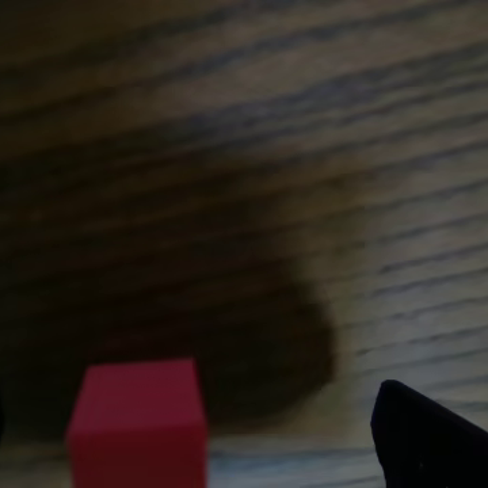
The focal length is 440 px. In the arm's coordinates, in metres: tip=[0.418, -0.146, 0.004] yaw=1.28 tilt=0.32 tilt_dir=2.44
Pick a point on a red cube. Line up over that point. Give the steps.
Red cube: pixel (137, 423)
Going straight down, the gripper lands at: (182, 407)
Gap right in the image ≈ -0.009 m
Gap up in the image ≈ 0.006 m (measured in the arm's xy plane; from this camera angle, the point appears below the landing spot)
Image right, in the arm's axes = (cos(yaw), sin(yaw)) = (cos(1.28), sin(1.28)) = (0.287, 0.958)
Image up, in the arm's axes = (-sin(yaw), cos(yaw)) = (-0.958, 0.287)
Move = gap right × image right + gap up × image up = -0.009 × (0.287, 0.958) + 0.006 × (-0.958, 0.287) = (-0.008, -0.007) m
Target = tip + move = (0.418, -0.146) + (-0.008, -0.007) = (0.410, -0.153) m
Distance to move = √((-0.008)² + (-0.007)²) = 0.011 m
Lined up to begin with (within 0.02 m)? 0.011 < 0.02, so yes
